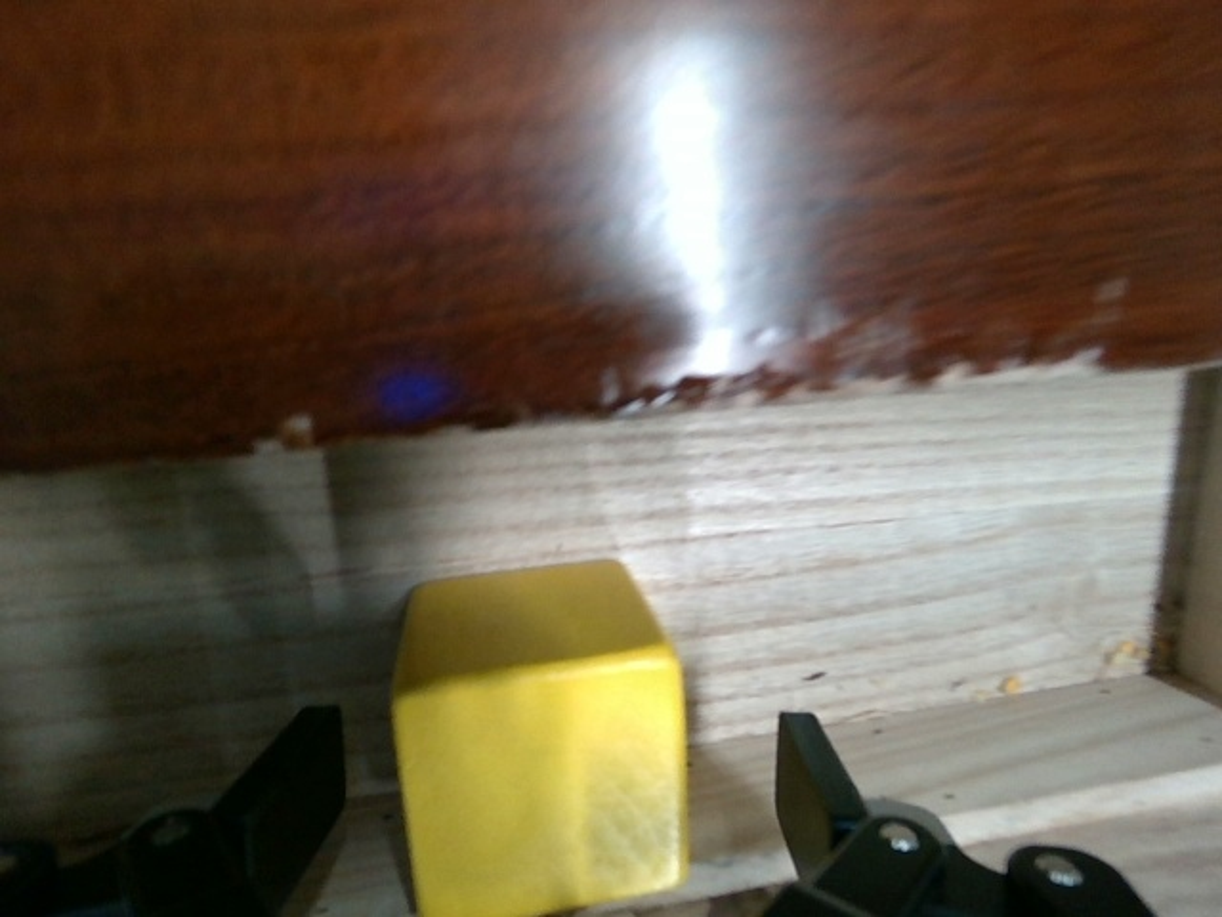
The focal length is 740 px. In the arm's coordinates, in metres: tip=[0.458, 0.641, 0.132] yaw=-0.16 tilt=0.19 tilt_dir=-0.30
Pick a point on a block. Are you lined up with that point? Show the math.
Block: pixel (539, 753)
Spot straight below the gripper: (567, 730)
Error right in the image ≈ -0.009 m
Error up in the image ≈ 0.015 m, ignoring height (the point only appears below the landing spot because of the viewpoint)
Image right, in the arm's axes = (cos(yaw), sin(yaw)) = (cos(-0.16), sin(-0.16)) = (0.987, -0.159)
Image up, in the arm's axes = (-sin(yaw), cos(yaw)) = (0.159, 0.987)
Move = error right × image right + error up × image up = -0.009 × (0.987, -0.159) + 0.015 × (0.159, 0.987) = (-0.006, 0.016) m
Target = tip + move = (0.458, 0.641) + (-0.006, 0.016) = (0.452, 0.657) m
Length of the move = √((-0.006)² + 0.016²) = 0.017 m
Lined up (within 0.02 m)? 0.017 < 0.02, so yes
